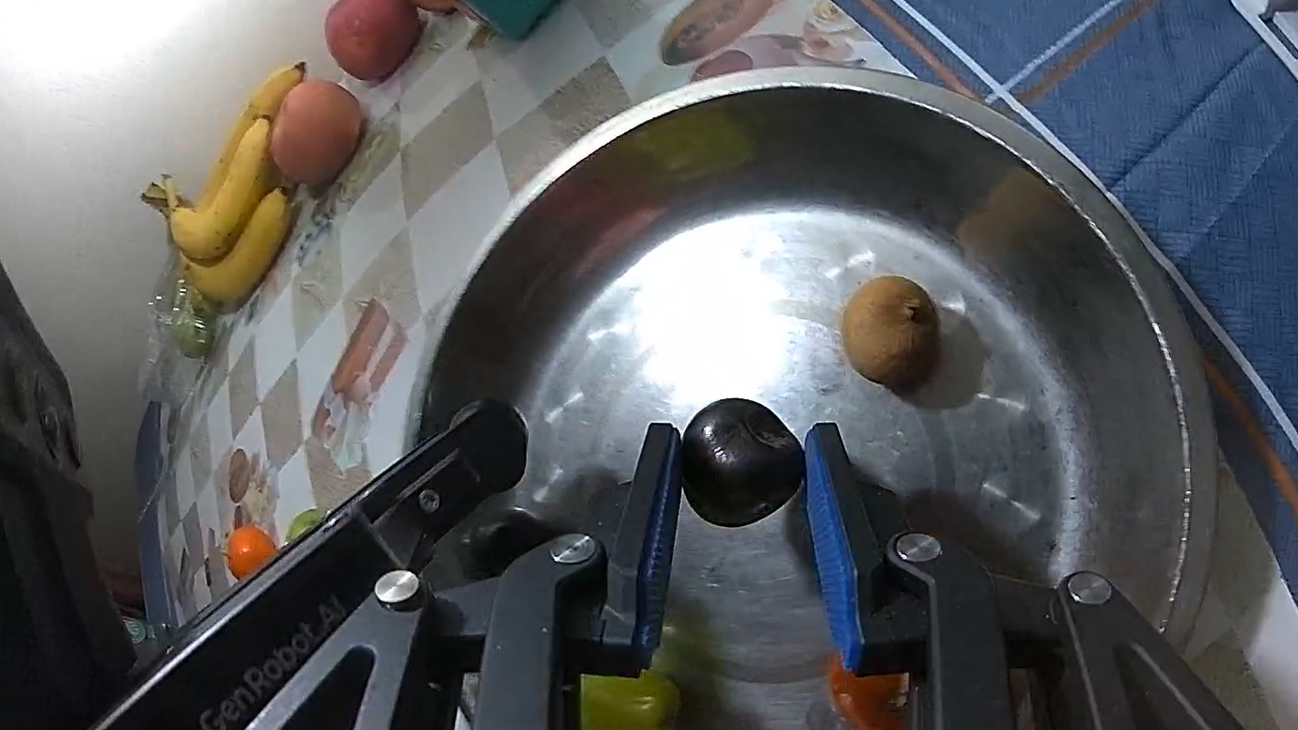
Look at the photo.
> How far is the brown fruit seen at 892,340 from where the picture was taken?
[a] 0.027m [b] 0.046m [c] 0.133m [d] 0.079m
[c] 0.133m
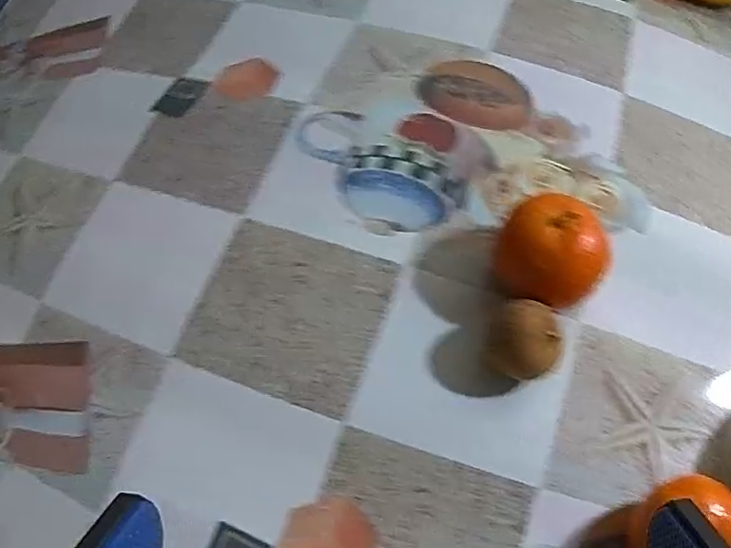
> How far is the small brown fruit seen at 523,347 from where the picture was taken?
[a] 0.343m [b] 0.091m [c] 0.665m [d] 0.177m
[d] 0.177m
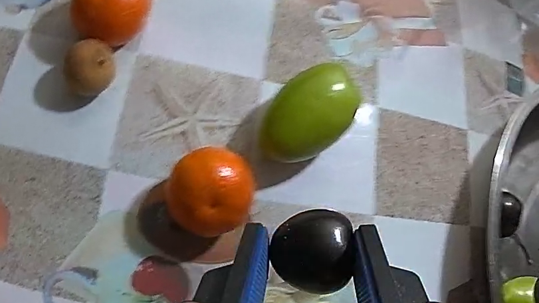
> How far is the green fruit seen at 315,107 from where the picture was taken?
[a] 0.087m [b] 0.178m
[b] 0.178m
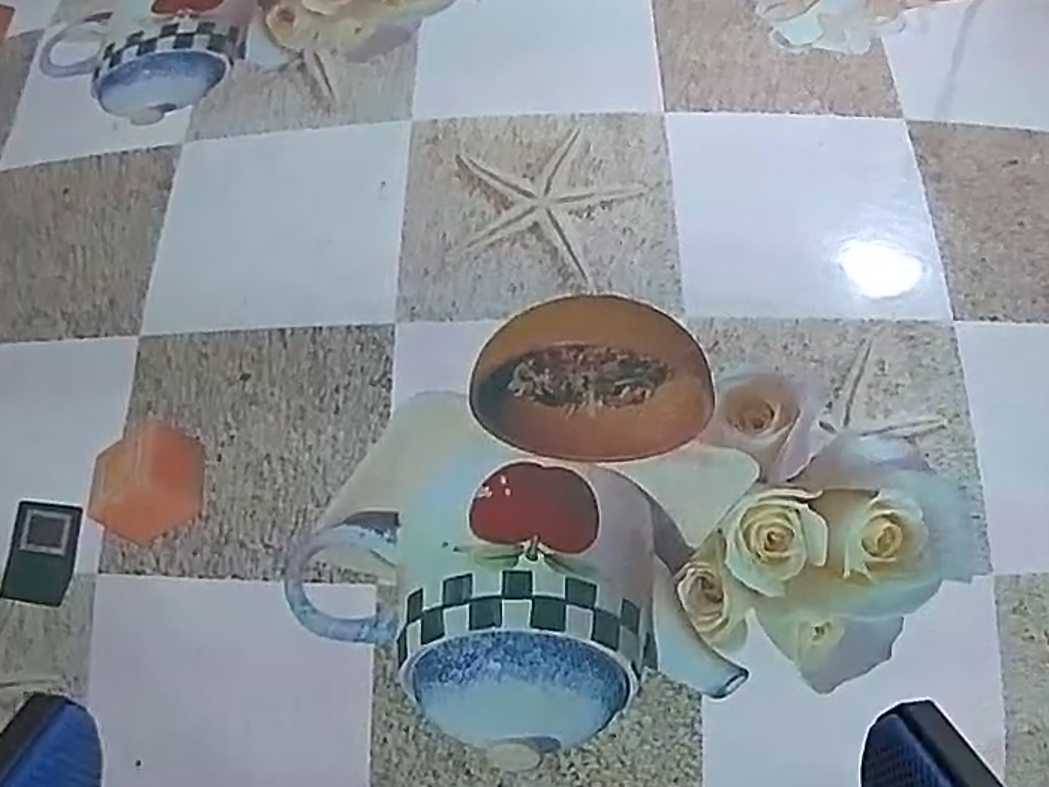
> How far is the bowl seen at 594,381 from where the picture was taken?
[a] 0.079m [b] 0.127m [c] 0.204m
[c] 0.204m
